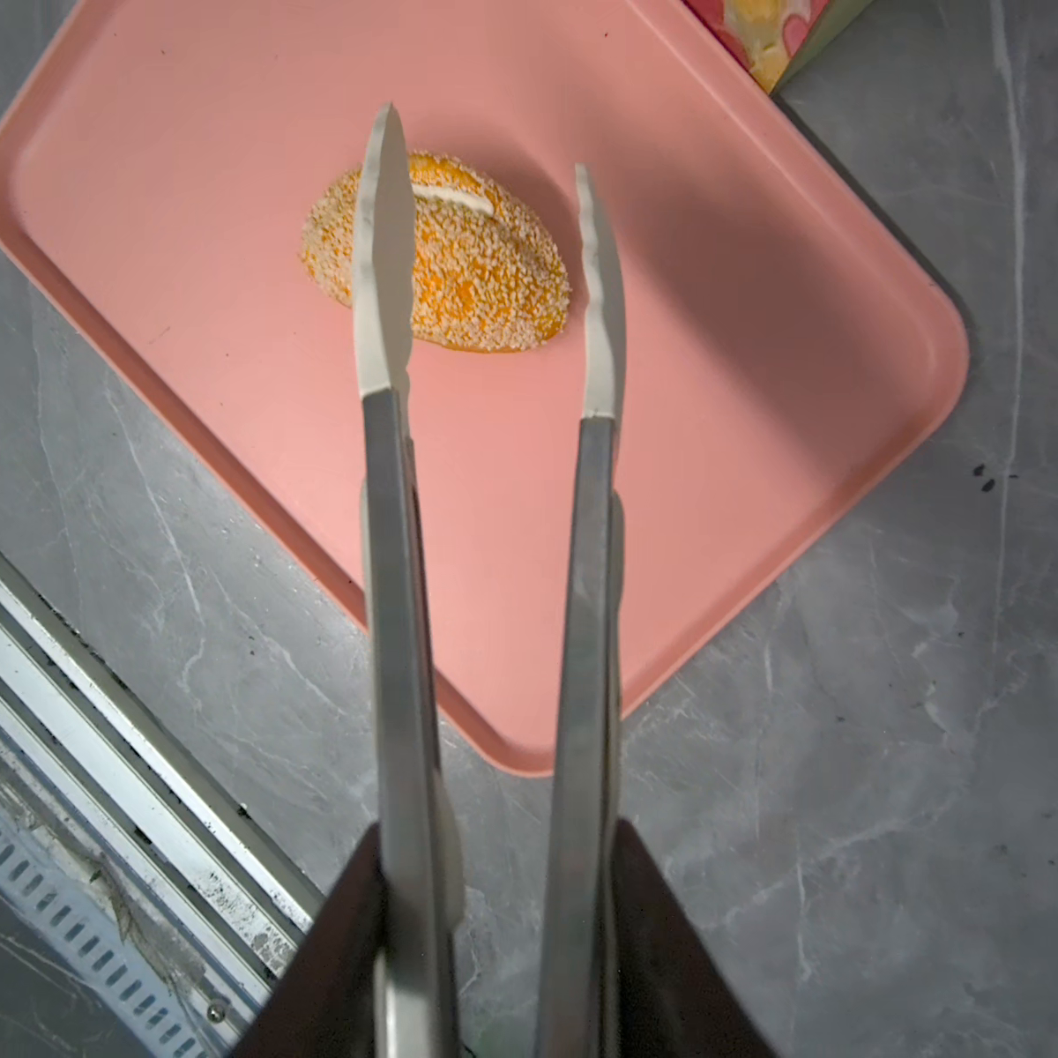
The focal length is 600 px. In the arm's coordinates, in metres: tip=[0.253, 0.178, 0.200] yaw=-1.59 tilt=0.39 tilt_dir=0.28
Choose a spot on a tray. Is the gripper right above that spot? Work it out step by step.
Tray: pixel (182, 126)
Where the gripper would land: (489, 851)
Offset right in the image: about -0.165 m
Offset up in the image: about 0.198 m
Image right, in the arm's axes = (cos(yaw), sin(yaw)) = (cos(-1.59), sin(-1.59)) = (-0.019, -1.000)
Image up, in the arm's axes = (-sin(yaw), cos(yaw)) = (1.000, -0.019)
Move = offset right * image right + offset up * image up = -0.165 * (-0.019, -1.000) + 0.198 * (1.000, -0.019) = (0.201, 0.161) m
New position = tip + move = (0.253, 0.178) + (0.201, 0.161) = (0.454, 0.339) m
Length of the move = sqrt(0.201^2 + 0.161^2) = 0.258 m
Lined up (within 0.02 m)? 0.258 >= 0.02, so no
